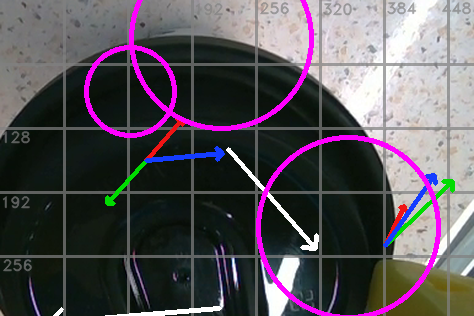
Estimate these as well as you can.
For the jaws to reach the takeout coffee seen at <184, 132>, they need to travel 0.001 m right, 0.032 m up and 0.004 m forward.
